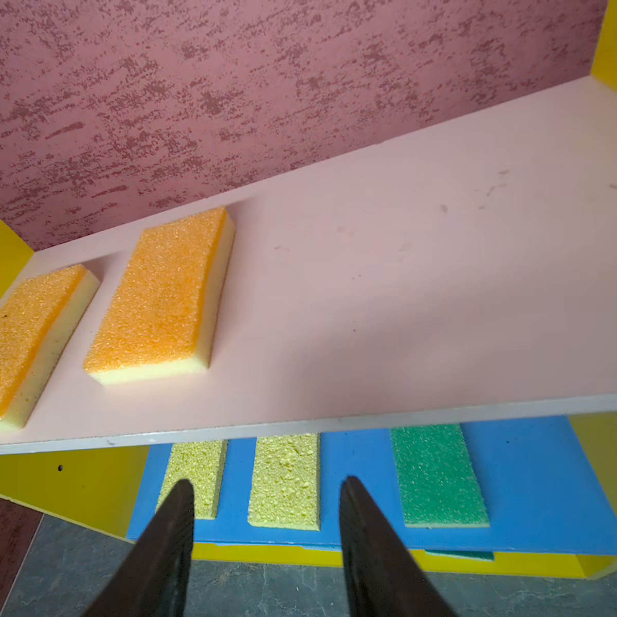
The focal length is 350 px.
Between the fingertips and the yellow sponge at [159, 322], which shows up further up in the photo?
the yellow sponge at [159, 322]

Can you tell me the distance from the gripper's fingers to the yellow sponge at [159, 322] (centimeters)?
about 11.9 cm

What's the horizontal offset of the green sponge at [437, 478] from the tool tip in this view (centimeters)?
right by 16.8 cm

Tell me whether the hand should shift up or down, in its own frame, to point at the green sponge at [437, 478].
down

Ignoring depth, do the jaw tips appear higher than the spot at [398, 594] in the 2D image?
yes

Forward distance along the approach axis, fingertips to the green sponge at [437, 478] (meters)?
about 0.157 m

